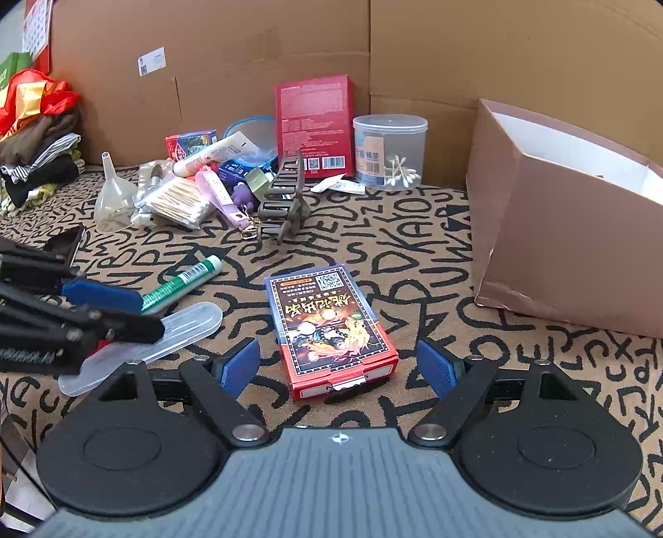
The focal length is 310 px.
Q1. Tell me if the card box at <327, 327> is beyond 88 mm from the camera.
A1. yes

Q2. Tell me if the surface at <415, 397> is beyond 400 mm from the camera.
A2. no

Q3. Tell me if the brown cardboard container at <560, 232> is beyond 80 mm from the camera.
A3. yes

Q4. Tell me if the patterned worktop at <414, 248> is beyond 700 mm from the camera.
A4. no

